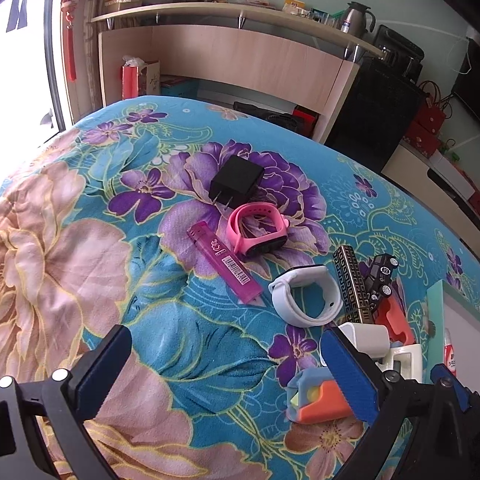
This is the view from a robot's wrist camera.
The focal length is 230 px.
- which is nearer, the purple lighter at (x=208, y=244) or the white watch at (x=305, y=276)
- the white watch
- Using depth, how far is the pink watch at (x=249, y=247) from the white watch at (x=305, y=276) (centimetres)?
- 5.0 centimetres
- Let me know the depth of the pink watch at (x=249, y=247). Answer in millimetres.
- 182 millimetres
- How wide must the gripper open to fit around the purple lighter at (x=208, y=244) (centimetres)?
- 1.9 centimetres
